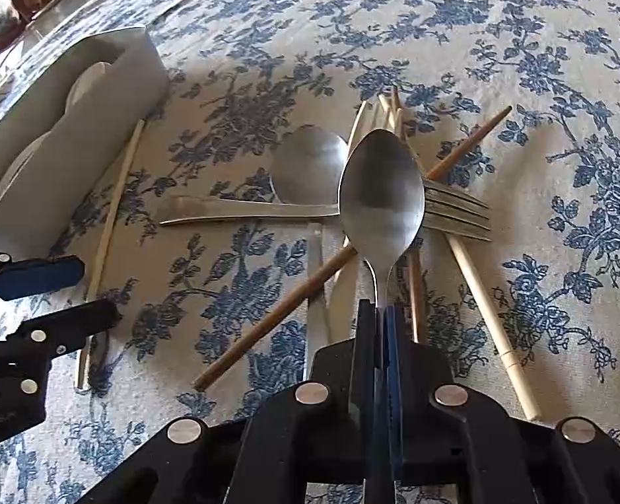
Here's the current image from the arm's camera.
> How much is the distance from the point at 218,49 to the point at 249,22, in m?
0.05
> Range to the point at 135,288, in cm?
20
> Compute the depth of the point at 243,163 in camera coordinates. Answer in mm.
229
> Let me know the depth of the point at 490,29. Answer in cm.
25
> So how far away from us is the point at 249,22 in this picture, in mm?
339
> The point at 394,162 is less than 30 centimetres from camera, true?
yes
